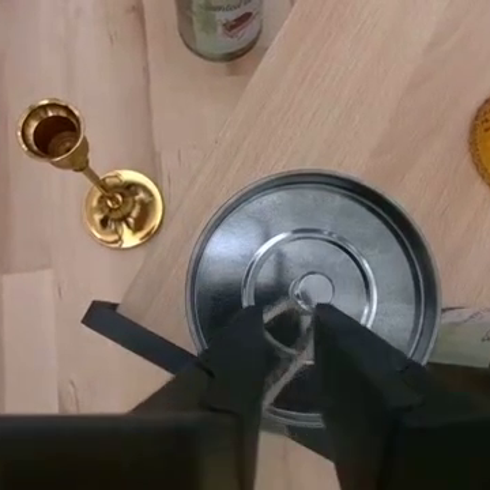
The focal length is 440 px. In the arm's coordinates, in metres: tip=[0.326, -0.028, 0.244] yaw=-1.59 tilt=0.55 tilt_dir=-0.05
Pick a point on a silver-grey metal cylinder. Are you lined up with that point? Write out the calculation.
Silver-grey metal cylinder: pixel (313, 291)
Spot straight below the gripper: (285, 324)
Error right in the image ≈ 0.009 m
Error up in the image ≈ 0.010 m
Image right, in the arm's axes = (cos(yaw), sin(yaw)) = (cos(-1.59), sin(-1.59)) = (-0.019, -1.000)
Image up, in the arm's axes = (-sin(yaw), cos(yaw)) = (1.000, -0.019)
Move = error right · image right + error up · image up = 0.009 · (-0.019, -1.000) + 0.010 · (1.000, -0.019) = (0.010, -0.009) m
New position = tip + move = (0.326, -0.028) + (0.010, -0.009) = (0.336, -0.037) m
Length of the move = √(0.010² + (-0.009)²) = 0.013 m
Lined up (within 0.02 m)? 0.013 < 0.02, so yes
